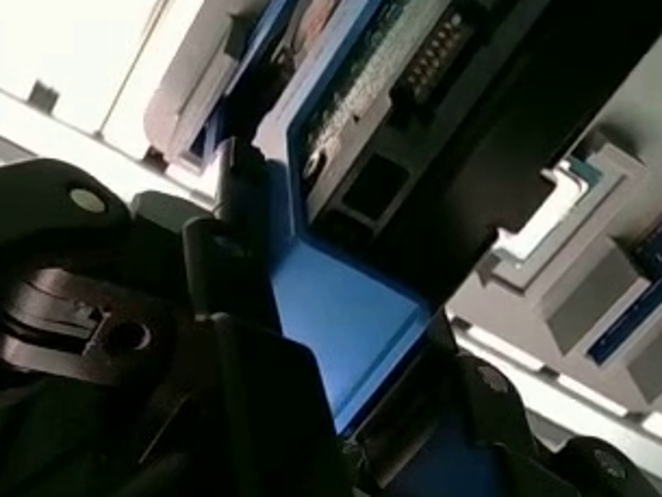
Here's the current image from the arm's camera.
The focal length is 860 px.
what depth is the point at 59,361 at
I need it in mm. 106 mm
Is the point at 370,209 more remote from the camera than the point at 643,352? No
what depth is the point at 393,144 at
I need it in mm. 123 mm
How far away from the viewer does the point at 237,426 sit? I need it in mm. 81 mm
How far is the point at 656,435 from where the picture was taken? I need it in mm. 333 mm
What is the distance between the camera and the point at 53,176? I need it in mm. 109 mm
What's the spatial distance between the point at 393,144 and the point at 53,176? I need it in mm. 47 mm
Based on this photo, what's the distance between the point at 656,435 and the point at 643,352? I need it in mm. 50 mm
